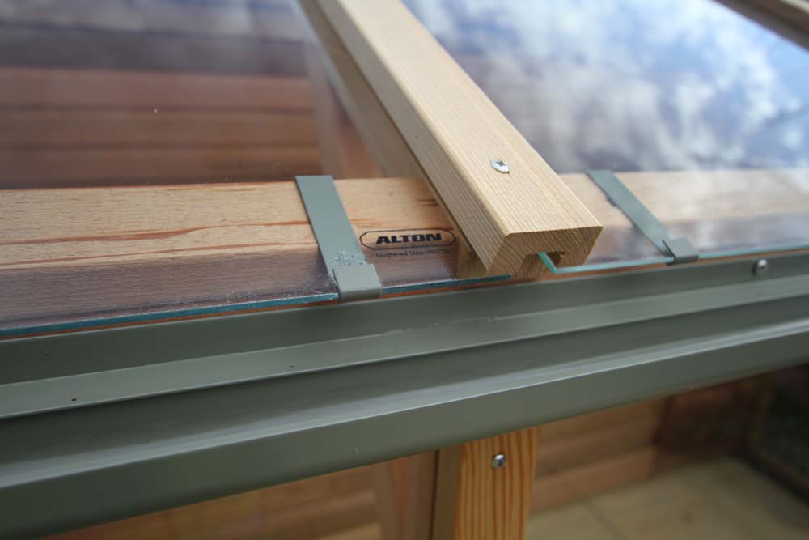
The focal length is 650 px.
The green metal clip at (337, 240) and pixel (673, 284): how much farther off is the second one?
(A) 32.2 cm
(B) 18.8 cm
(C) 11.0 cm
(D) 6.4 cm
D
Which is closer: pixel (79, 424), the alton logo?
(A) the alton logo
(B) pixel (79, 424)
B
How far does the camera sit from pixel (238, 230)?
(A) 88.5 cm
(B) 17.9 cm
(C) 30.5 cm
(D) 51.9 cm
C
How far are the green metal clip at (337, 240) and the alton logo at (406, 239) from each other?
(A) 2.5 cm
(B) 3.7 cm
B
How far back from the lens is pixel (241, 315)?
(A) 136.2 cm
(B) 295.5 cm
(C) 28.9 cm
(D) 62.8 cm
C
